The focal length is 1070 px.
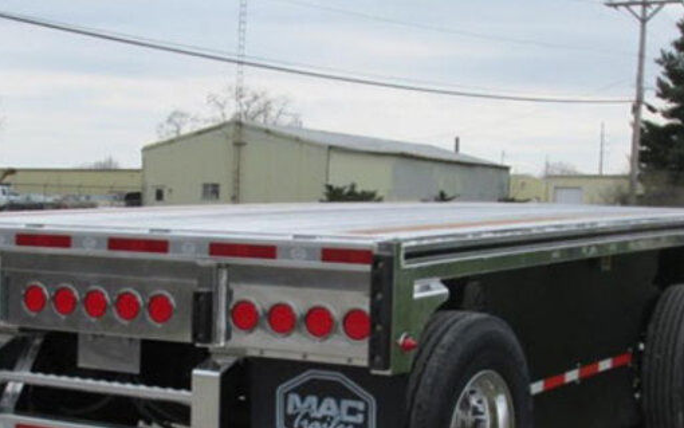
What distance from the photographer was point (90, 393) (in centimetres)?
480

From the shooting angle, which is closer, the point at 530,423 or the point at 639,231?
the point at 530,423

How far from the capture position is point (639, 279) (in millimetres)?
6377

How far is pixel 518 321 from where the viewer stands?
497cm

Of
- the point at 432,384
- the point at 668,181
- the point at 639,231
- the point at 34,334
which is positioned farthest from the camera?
the point at 668,181

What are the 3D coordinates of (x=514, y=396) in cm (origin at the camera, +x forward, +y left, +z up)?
(449, -72, -76)

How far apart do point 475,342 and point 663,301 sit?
110 inches

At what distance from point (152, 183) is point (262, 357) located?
56617mm

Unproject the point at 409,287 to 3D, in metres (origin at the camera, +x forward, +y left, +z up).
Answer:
(3.74, -0.24, -0.26)

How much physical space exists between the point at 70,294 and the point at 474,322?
5.32 ft

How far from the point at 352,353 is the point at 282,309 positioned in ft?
1.03

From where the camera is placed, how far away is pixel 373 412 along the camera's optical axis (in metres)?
3.85

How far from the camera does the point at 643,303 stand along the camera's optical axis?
21.1 ft

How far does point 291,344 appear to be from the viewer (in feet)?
12.7

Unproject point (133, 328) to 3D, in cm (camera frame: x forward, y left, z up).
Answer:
(421, 81, -44)

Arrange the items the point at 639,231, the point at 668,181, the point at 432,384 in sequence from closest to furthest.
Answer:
the point at 432,384
the point at 639,231
the point at 668,181

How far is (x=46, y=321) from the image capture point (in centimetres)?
441

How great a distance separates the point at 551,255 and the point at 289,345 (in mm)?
1507

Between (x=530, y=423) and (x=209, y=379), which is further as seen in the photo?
(x=530, y=423)

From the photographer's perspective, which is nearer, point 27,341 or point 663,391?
point 27,341

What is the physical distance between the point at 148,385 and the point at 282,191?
49.7 m

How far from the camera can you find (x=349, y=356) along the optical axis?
3.76m

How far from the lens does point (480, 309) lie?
464 cm
